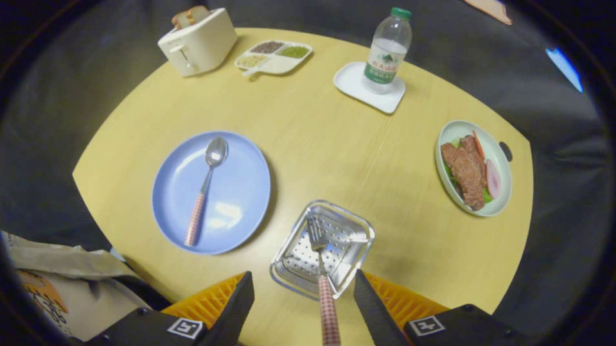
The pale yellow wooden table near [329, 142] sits 346 mm from the camera.
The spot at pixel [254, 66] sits 409 mm from the camera.
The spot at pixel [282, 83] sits 402 mm from the camera.
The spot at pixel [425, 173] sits 320 mm from the camera.
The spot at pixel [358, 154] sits 336 mm from the camera.
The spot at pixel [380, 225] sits 292 mm from the camera.
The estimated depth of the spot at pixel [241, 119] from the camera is 372 mm.
